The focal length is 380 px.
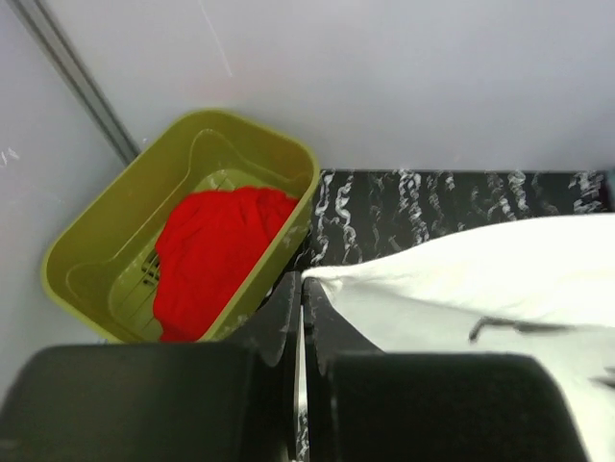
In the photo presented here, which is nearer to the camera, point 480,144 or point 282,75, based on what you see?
point 282,75

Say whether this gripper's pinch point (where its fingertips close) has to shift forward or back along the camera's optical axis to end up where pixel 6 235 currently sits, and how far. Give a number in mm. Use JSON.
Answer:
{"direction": "forward", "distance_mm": 305}

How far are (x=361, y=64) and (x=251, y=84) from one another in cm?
17.3

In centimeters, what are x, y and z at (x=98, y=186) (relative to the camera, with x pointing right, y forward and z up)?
(-35.5, 62.8, 8.1)

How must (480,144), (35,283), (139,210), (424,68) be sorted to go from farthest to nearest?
(480,144)
(139,210)
(424,68)
(35,283)

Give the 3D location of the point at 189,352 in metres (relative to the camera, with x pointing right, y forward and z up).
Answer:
(-0.011, 0.035, -0.011)

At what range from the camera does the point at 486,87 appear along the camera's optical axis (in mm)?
577

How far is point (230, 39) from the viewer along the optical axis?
521 mm

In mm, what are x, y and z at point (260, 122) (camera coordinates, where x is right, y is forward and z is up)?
(-84, 658, 196)

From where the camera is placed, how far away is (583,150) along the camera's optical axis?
692mm

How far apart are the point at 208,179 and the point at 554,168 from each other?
0.689 meters

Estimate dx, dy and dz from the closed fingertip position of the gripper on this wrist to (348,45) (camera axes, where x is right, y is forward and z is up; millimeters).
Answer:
(57, 374, 284)

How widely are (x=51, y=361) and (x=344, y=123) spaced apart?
660 millimetres

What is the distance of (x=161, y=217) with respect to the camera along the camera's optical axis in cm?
67.6

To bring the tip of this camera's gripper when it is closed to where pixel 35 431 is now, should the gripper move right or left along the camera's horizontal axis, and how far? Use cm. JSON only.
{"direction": "left", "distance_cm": 2.1}

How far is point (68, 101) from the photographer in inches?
21.76

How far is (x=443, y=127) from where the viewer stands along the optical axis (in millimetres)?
655

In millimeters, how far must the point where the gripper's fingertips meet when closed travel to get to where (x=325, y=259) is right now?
525

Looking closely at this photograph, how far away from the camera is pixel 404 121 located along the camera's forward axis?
0.647 metres

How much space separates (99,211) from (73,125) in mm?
138

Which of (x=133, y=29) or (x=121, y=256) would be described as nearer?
(x=133, y=29)

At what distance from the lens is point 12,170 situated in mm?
461

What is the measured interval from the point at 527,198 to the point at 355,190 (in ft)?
1.087

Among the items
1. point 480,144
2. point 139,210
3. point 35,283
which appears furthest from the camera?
point 480,144

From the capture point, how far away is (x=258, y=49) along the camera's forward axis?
533 millimetres

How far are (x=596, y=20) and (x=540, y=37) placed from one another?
0.062 metres

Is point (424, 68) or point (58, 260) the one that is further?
point (424, 68)
